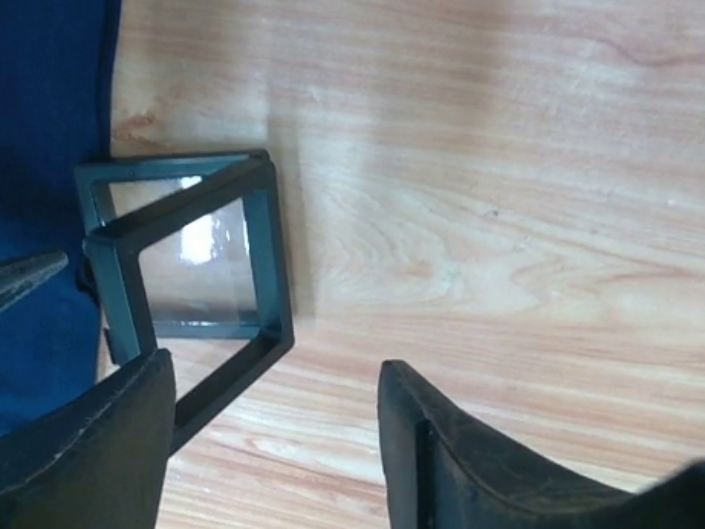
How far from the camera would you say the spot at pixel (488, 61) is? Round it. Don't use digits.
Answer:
Twenty centimetres.
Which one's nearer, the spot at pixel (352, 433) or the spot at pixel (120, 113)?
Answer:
The spot at pixel (120, 113).
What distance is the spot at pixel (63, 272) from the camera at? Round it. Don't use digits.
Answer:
Twenty-five centimetres.
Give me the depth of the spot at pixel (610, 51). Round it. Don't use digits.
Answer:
Nineteen centimetres.
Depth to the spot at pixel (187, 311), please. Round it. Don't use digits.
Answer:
Twenty-five centimetres.
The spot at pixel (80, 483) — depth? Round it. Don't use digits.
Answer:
Eight centimetres.
